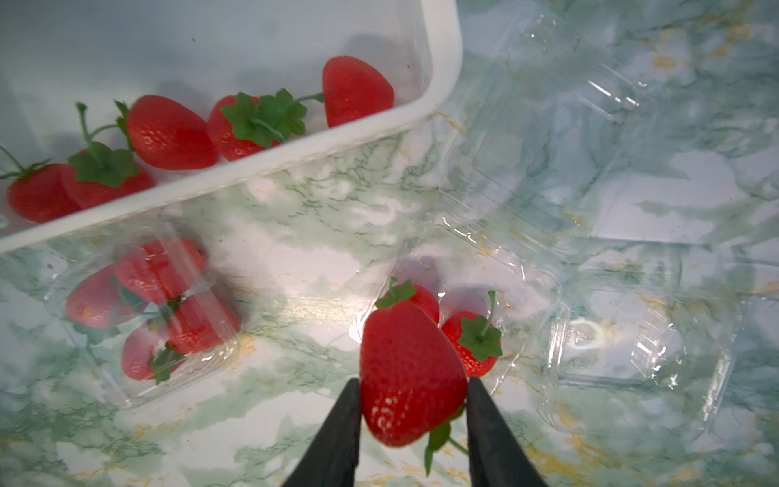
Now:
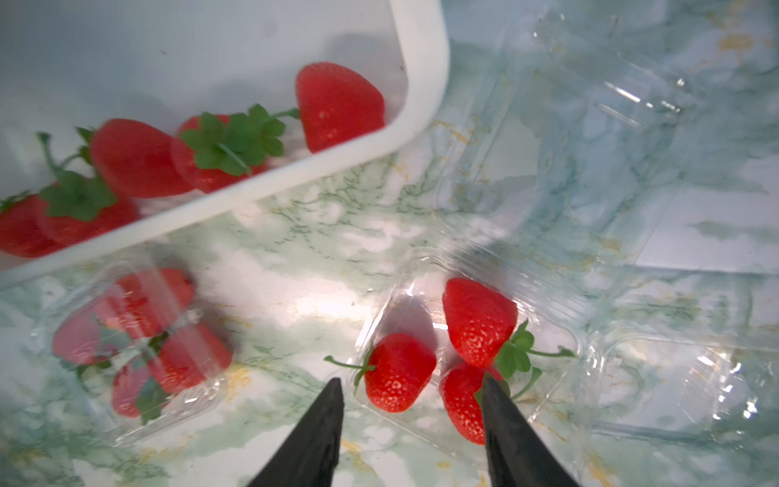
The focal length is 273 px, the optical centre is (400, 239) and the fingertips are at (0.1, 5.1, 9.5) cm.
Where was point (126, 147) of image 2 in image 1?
[159, 120]
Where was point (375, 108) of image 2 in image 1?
[388, 97]
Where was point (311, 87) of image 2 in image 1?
[337, 75]
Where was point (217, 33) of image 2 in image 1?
[250, 29]
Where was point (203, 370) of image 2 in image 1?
[219, 331]
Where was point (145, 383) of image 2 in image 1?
[158, 344]
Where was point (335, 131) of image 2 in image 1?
[356, 112]
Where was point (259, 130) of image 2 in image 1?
[286, 111]
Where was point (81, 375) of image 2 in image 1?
[92, 339]
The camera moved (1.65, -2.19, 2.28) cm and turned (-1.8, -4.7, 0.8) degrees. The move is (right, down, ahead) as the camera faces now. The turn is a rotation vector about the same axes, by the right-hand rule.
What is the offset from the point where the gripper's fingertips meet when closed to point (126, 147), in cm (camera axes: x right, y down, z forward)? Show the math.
Same point in image 1: (159, 120)
Lens distortion: small
Without the rotation = (159, 120) rotated by (1.8, 4.7, -0.8) degrees = (192, 121)
Parallax in x = 192 - 126 = 66 px
Pixels from centre = 192 - 400 = -208 px
Depth = (focal length * move right - pixels from centre * move ahead) / parallax = (273 * 1.65 - (-208) * 2.28) / 66 = (450.45 - (-474.24)) / 66 = 924.69 / 66 = 14.0 cm
Right of the camera ≈ -14.2 cm
Down from the camera ≈ -4.4 cm
From the fingertips = (right, down, depth) - fingertips = (-14.2, -4.4, 14.0) - (0.1, 5.1, 9.5) = (-14.3, -9.5, 4.5) cm
Between the fingers? no
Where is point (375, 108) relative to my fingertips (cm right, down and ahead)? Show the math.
Same point in image 1: (388, 97)
Lens distortion: small
Without the rotation = (388, 97) rotated by (1.8, 4.7, -0.8) degrees = (408, 86)
Parallax in x = 408 - 375 = 33 px
Pixels from centre = 408 - 400 = 8 px
Depth = (focal length * move right - pixels from centre * move ahead) / parallax = (273 * 1.65 - 8 * 2.28) / 33 = (450.45 - 18.24) / 33 = 432.21 / 33 = 13.1 cm
Right of the camera ≈ -1.2 cm
Down from the camera ≈ -5.9 cm
From the fingertips = (right, down, depth) - fingertips = (-1.2, -5.9, 13.1) - (0.1, 5.1, 9.5) = (-1.3, -11.0, 3.6) cm
Between the fingers? no
